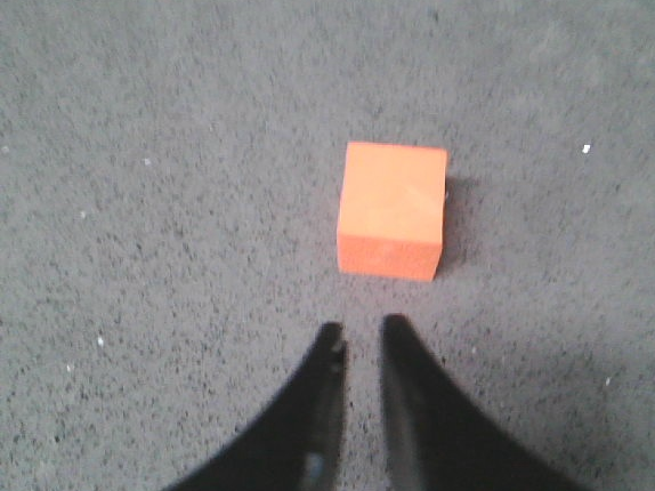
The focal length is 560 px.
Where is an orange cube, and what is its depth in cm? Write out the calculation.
Position in the image: (394, 184)
Opposite edges: (387, 275), (397, 145)
Size in pixels = sqrt((397 - 387)^2 + (275 - 145)^2) = 130 px
Actual size ≈ 8.0 cm
Depth = focal length * actual size / size in pixels = 560 * 8.0 / 130 = 34.5 cm
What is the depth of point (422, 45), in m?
0.453
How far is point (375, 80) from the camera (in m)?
0.435
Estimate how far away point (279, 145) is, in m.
0.404
